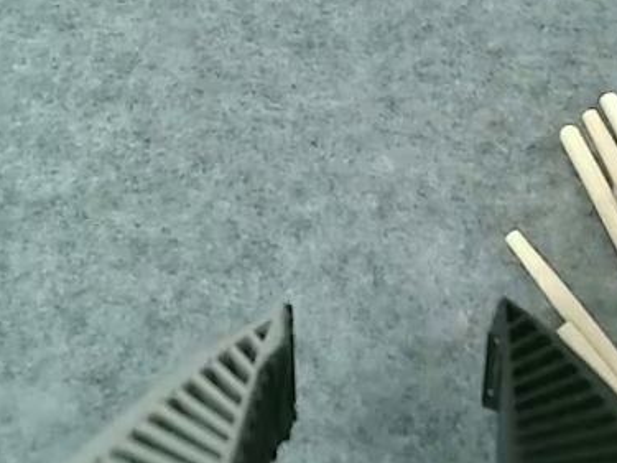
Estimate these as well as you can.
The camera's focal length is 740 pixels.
How much distance separates the camera from the point at column 147, row 422 in millimetres? Format: JSON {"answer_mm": 103}
Tell me the distance from the camera to the point at column 426, row 78. (in millimetres) Format: JSON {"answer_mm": 225}
From the camera, how far is the point at column 532, row 285 in millimetres? Format: JSON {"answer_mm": 194}
Is the point at column 341, row 20 in excess of 500mm from the lens? Format: JSON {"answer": false}
